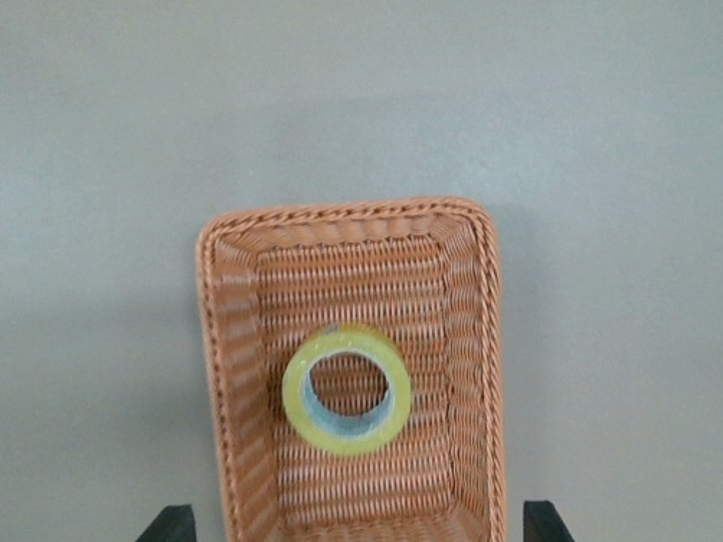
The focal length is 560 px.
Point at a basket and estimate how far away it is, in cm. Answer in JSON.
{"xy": [411, 512], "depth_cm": 54.7}
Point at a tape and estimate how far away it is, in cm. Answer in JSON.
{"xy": [346, 436], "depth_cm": 49.1}
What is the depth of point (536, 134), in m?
0.498
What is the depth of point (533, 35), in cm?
48.5
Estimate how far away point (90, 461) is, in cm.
53.2
